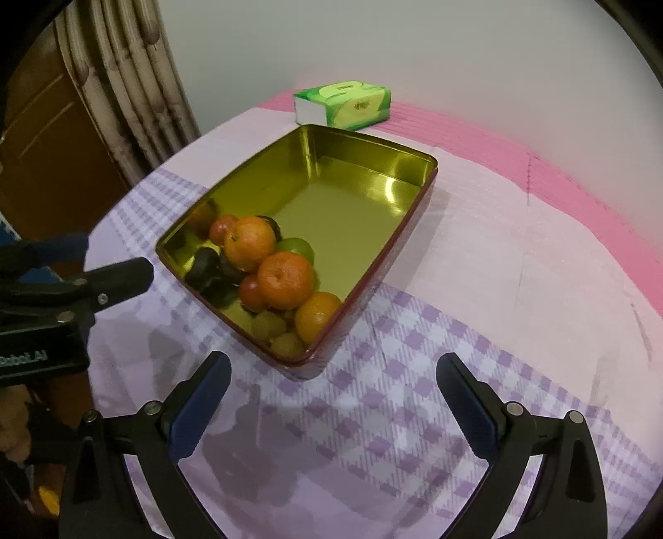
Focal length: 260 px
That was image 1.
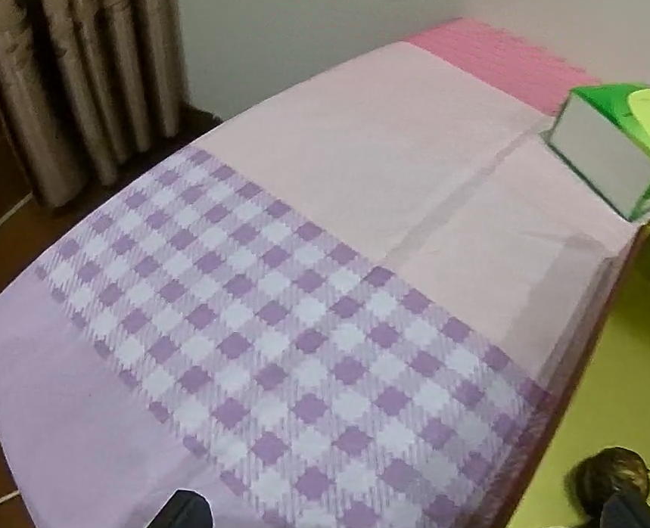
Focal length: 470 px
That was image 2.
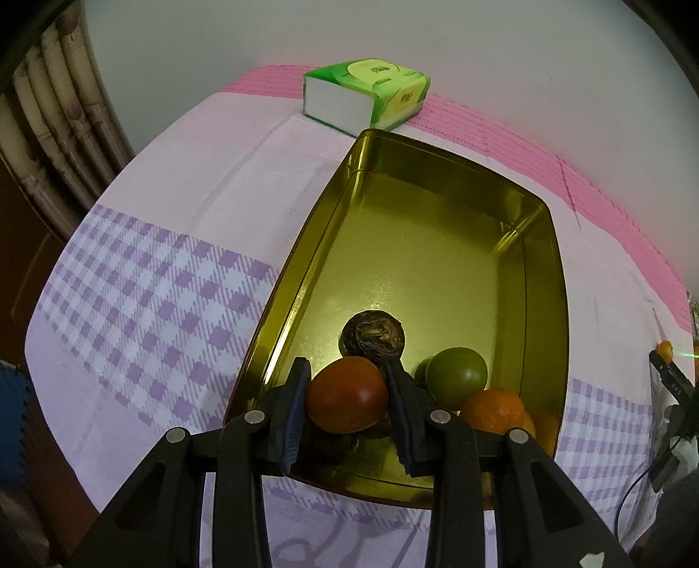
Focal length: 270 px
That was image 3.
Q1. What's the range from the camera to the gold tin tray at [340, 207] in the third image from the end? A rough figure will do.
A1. 257 mm.

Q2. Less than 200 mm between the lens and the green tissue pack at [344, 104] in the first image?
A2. No.

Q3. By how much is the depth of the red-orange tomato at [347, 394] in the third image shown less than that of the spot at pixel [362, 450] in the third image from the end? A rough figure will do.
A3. 48 mm.

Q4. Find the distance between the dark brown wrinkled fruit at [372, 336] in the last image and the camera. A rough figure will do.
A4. 147 mm.

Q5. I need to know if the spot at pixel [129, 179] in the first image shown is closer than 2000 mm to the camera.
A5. Yes.

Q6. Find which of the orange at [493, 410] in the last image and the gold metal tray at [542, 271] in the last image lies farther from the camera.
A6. The gold metal tray.

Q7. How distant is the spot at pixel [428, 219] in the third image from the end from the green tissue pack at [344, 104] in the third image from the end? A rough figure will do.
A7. 217 mm.

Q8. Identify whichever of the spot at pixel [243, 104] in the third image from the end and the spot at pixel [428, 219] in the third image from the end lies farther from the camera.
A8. The spot at pixel [243, 104] in the third image from the end.

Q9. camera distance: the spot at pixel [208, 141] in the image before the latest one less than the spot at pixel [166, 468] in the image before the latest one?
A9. No.

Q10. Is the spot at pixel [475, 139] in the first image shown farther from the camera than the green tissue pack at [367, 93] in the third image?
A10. Yes.

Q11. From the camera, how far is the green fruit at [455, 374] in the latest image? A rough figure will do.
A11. 134 mm.

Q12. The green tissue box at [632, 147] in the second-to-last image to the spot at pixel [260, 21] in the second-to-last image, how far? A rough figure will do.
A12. 696 mm.

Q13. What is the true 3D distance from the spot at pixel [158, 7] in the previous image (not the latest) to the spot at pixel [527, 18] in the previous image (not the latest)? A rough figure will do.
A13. 751 mm.

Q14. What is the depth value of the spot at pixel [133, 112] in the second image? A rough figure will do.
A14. 979 mm.

